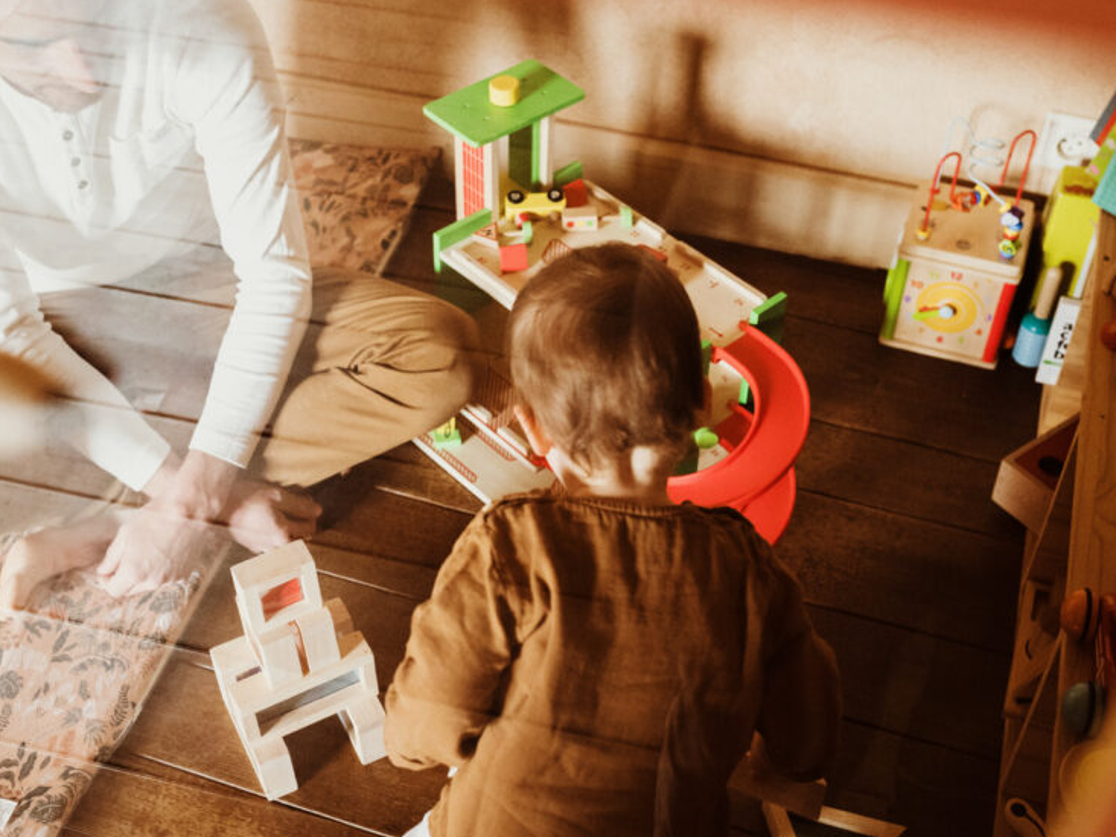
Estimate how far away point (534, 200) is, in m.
1.320
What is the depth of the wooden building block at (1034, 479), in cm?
137.2
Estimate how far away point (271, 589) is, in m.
1.089
